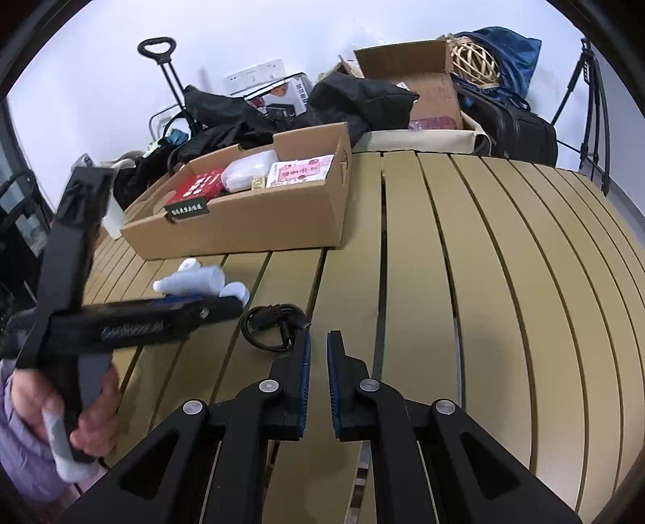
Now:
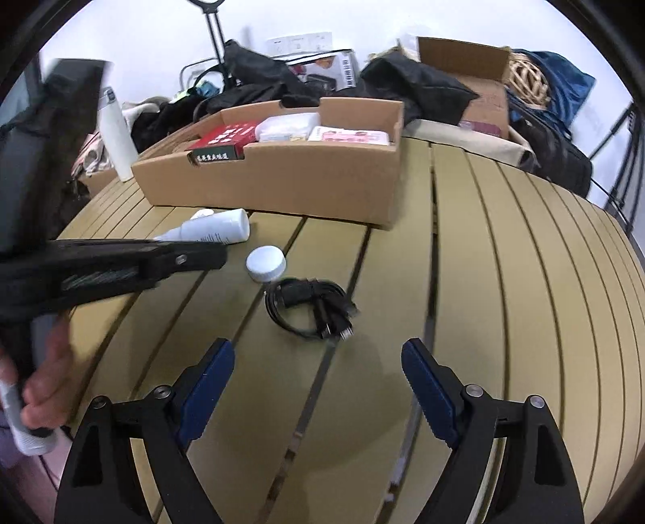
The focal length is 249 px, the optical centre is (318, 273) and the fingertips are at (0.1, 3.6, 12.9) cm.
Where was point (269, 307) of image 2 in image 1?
[245, 332]
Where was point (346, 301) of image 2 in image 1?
[303, 319]
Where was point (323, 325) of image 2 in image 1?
[287, 341]
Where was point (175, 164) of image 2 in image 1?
[156, 224]
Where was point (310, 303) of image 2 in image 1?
[277, 325]
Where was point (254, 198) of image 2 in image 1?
[227, 242]
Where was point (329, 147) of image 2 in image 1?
[277, 192]
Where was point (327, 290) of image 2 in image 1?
[287, 311]
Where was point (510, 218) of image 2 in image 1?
[463, 211]
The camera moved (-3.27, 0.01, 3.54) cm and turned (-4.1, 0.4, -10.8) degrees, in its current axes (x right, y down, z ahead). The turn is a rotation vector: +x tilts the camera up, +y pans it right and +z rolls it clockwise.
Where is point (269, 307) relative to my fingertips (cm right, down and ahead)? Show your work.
Same point in image 1: (245, 332)
Lens distortion: too large to triangulate
Depth ≈ 15.1 cm
Right of the camera = (x − centre x) × depth ÷ focal length = (269 − 318) × 15.1 ÷ 249 = -3.0 cm
Down from the camera = (y − centre y) × depth ÷ focal length = (307 − 273) × 15.1 ÷ 249 = 2.1 cm
Offset = (right, down, depth) − fingertips = (-3.0, 2.1, 15.1) − (0.1, 3.6, 12.9) = (-3.1, -1.5, 2.2) cm
Is that point where the fingertips would close? no
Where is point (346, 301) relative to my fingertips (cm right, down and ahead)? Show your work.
Same point in image 1: (303, 319)
Lens distortion: small
Corrected for the turn = (303, 319) rotated by (4.1, -0.4, 10.8) degrees = (295, 297)
Shift in x = 295 − 346 = -51 px
Pixels from centre = 295 − 318 = -23 px
Depth = (focal length × move right − pixels from centre × move ahead) ÷ shift = (249 × (-3.27) − (-23) × 3.54) ÷ (-51) = (-814.23 − (-81.42)) ÷ (-51) = -732.81 ÷ (-51) = 14.4 cm
Right of the camera = (x − centre x) × depth ÷ focal length = (346 − 318) × 14.4 ÷ 249 = 1.6 cm
Down from the camera = (y − centre y) × depth ÷ focal length = (301 − 273) × 14.4 ÷ 249 = 1.6 cm
Offset = (right, down, depth) − fingertips = (1.6, 1.6, 14.4) − (0.1, 3.6, 12.9) = (1.5, -2.0, 1.5) cm
Is that point where the fingertips would close? no
